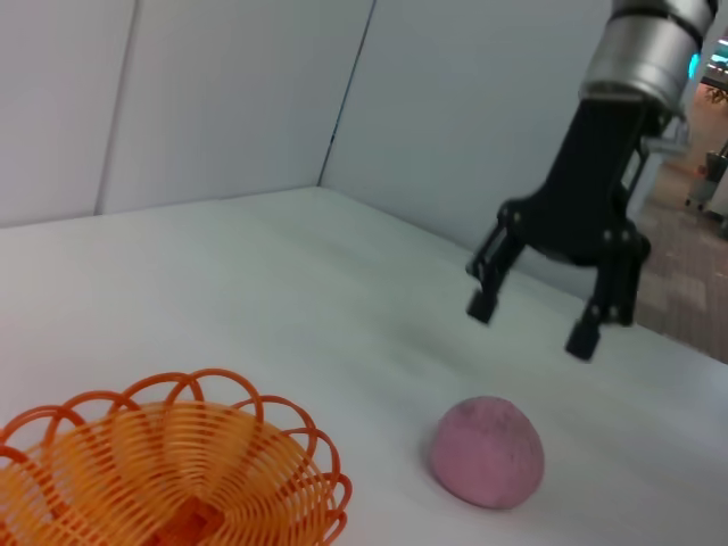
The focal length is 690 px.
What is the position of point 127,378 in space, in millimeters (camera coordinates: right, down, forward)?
(-128, 58, 392)

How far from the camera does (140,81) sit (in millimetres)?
570

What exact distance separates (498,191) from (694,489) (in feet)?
1.47

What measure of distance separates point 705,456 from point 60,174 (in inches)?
21.27

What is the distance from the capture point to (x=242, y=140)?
72.8 cm

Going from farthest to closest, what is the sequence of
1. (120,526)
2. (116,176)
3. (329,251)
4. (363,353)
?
(329,251) > (116,176) > (363,353) > (120,526)

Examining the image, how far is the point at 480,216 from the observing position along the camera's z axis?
0.86 meters

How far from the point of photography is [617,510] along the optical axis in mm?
426

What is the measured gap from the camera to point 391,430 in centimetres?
42.8

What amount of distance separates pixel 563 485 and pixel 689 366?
1.174ft

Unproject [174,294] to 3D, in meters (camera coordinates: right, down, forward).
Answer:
(-0.132, 0.013, 0.504)

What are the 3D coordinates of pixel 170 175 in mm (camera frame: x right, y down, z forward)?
(-174, -94, 651)

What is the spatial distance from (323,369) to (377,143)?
18.96 inches

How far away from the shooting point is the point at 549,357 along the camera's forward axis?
0.62 m

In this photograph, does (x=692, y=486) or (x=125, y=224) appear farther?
(x=125, y=224)

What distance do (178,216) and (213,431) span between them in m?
0.36

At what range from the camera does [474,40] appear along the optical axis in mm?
818

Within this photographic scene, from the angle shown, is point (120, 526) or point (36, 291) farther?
point (36, 291)

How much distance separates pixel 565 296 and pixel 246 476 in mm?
578

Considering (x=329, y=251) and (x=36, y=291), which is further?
(x=329, y=251)

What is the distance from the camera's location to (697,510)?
457 millimetres

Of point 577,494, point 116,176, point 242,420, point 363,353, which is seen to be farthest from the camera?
point 116,176

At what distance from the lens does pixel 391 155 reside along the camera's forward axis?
0.89m
